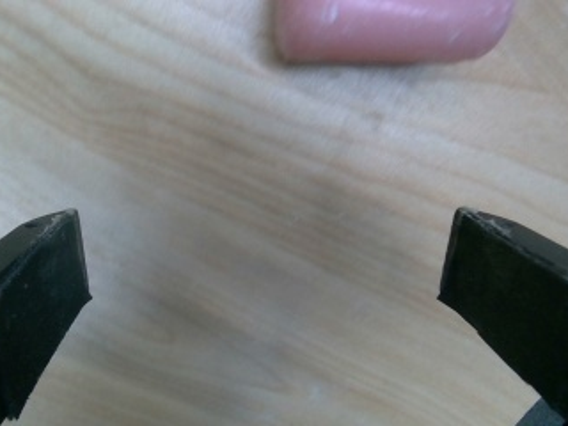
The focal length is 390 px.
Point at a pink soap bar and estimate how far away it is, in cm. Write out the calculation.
Pixel: (331, 31)
Edge pixels: (276, 31), (504, 31)
Span in pixels = 504 − 276 = 228 px
Physical span ≈ 5.3 cm
Distance from the camera = focal length × physical span ÷ span in pixels = 390 × 5.3 ÷ 228 = 9.1 cm
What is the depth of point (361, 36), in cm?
8.6
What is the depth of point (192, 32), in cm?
10.7
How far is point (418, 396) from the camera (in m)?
0.148
